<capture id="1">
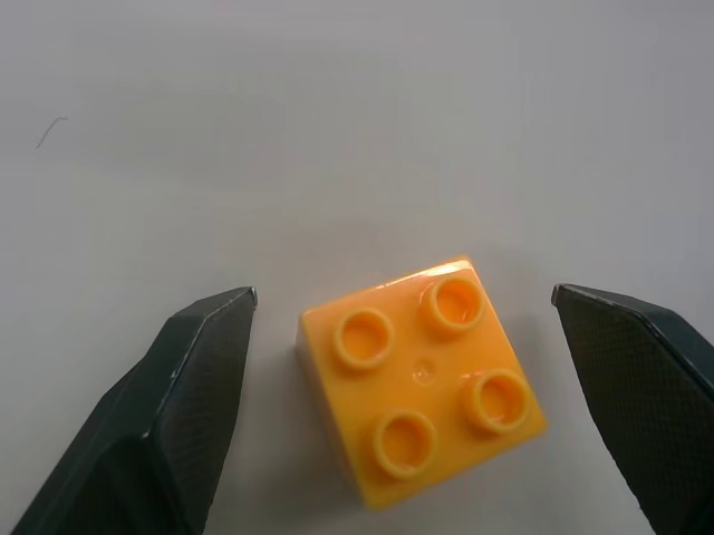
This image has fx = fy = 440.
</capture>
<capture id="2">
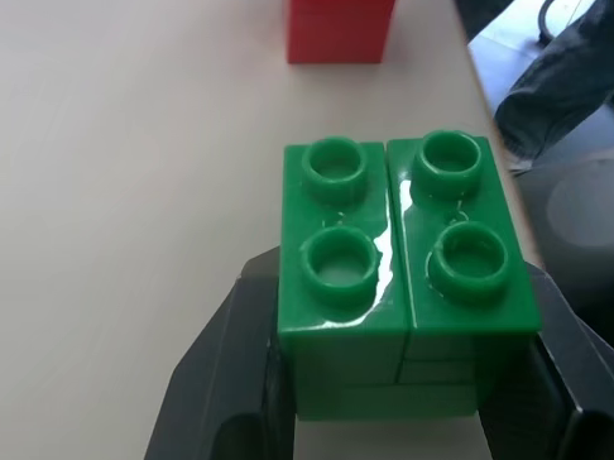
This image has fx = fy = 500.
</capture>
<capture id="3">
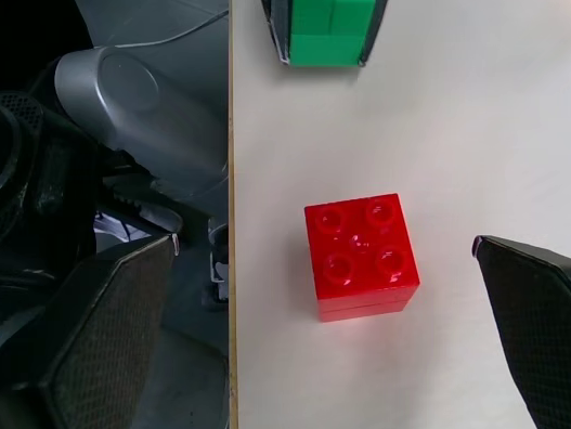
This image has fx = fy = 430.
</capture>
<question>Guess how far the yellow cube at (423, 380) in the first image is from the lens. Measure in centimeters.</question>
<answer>roughly 8.0cm</answer>
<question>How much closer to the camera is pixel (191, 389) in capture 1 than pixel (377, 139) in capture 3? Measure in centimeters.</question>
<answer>12.3cm</answer>
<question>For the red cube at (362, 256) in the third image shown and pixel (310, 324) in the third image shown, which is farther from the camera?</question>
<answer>pixel (310, 324) in the third image shown</answer>
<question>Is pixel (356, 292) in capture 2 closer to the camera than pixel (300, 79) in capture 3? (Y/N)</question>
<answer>Y</answer>
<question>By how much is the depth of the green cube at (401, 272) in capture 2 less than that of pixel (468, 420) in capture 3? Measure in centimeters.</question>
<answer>7.1cm</answer>
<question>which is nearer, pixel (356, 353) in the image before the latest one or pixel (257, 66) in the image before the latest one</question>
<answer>pixel (356, 353) in the image before the latest one</answer>
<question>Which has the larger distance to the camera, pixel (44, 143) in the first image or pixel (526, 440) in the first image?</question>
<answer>pixel (44, 143) in the first image</answer>
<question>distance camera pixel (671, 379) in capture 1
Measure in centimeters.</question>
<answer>roughly 6.4cm</answer>
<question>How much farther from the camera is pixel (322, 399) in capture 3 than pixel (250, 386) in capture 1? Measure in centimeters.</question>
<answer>5.1cm</answer>
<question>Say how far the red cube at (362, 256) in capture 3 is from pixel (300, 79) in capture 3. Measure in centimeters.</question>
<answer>roughly 11.2cm</answer>
